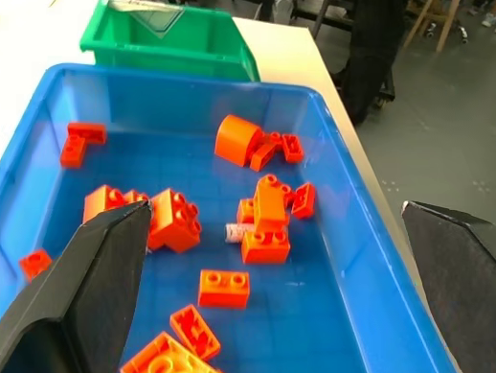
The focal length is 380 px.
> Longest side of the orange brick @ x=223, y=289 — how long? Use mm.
It measures roughly 31 mm.
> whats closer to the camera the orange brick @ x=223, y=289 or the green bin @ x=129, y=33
Should be the orange brick.
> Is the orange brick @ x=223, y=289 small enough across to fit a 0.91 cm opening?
no
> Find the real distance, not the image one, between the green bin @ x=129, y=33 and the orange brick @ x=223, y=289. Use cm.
Approximately 33.5 cm.
